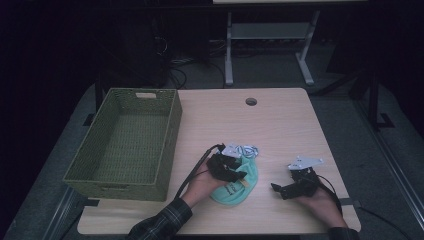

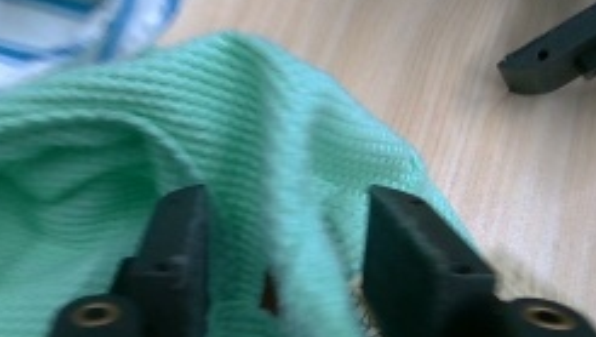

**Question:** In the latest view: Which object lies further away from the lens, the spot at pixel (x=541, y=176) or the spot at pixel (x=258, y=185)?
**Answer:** the spot at pixel (x=541, y=176)

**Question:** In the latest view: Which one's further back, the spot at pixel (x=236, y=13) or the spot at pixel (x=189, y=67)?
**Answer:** the spot at pixel (x=236, y=13)

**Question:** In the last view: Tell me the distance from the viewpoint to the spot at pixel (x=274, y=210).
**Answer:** 9.4 centimeters

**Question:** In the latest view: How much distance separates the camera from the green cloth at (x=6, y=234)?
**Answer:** 9.9 centimeters

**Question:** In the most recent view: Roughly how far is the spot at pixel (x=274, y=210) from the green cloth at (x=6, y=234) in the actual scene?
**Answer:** 5.4 centimeters

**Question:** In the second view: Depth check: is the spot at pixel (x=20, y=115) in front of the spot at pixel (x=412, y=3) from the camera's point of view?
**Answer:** yes

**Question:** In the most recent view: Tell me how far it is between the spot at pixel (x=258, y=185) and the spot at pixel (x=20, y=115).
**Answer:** 4.6 centimeters

